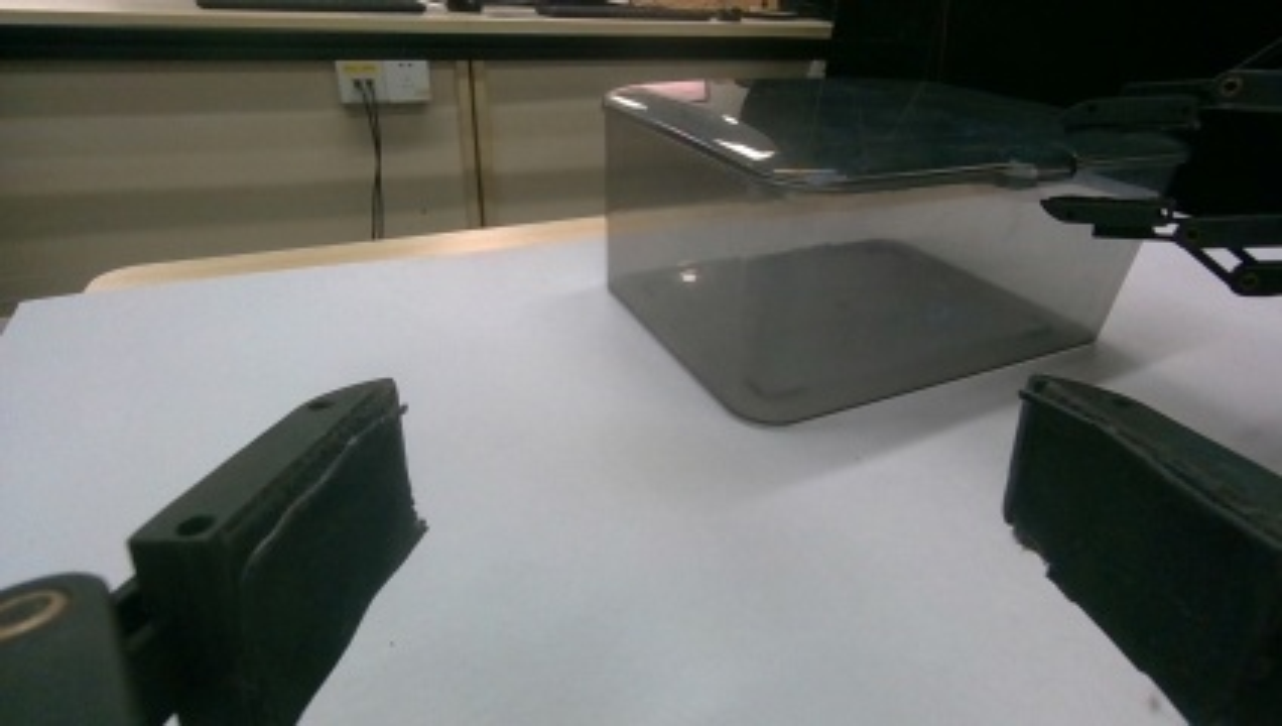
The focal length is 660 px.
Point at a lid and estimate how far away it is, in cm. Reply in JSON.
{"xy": [826, 134], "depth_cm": 25.1}
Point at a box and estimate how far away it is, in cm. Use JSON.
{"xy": [848, 267], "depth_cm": 23.5}
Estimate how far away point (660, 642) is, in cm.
17.8
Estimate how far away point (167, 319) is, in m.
0.319
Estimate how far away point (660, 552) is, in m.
0.206
